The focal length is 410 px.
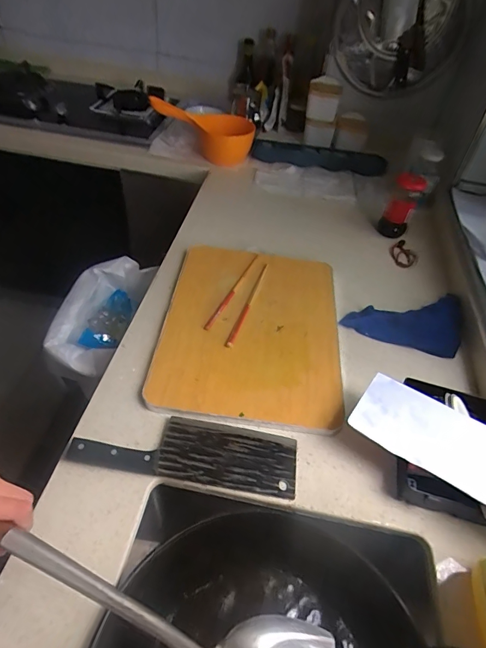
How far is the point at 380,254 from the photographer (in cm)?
95.8

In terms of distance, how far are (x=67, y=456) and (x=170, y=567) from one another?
189mm

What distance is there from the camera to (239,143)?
1.12m

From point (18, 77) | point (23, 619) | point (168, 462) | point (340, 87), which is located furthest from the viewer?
point (18, 77)

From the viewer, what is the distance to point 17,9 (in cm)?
143.5

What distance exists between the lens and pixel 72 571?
0.35 metres

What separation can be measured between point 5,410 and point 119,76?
1358mm

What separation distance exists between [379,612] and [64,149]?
4.417ft

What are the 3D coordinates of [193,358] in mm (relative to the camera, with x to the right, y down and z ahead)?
(-79, 54, 649)

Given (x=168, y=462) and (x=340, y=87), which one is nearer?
(x=168, y=462)

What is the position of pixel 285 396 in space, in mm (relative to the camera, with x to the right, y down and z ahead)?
(64, 109, 613)

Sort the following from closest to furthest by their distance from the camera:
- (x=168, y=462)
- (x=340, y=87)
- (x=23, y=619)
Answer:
1. (x=23, y=619)
2. (x=168, y=462)
3. (x=340, y=87)

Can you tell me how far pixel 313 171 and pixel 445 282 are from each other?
0.52 meters

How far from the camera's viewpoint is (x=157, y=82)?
1449mm

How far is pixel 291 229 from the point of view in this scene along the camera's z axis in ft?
3.45

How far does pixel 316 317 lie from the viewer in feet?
2.39

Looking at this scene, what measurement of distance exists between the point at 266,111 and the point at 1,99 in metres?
0.85

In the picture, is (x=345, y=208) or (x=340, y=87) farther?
(x=340, y=87)

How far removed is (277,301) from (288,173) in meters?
0.53

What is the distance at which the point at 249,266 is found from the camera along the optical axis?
0.80m

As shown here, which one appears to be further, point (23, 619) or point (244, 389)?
point (244, 389)

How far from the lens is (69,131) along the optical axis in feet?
4.07

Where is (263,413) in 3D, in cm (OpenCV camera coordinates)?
(2.9, 12.9, 58.5)
